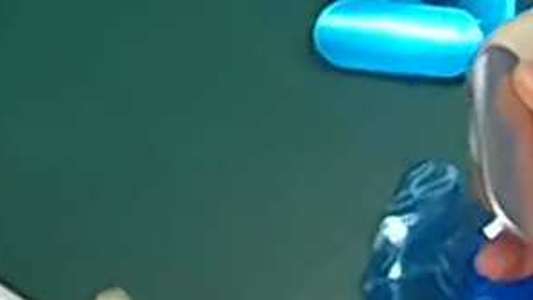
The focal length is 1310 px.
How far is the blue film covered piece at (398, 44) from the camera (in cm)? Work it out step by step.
Opposite edges: (311, 32), (481, 43)
True size ≈ 6.1 cm
Size in pixels = √((481 - 311)² + (43 - 32)²) = 170 px
Distance from the camera = focal length · true size / size in pixels = 1310 · 6.1 / 170 = 47.0 cm
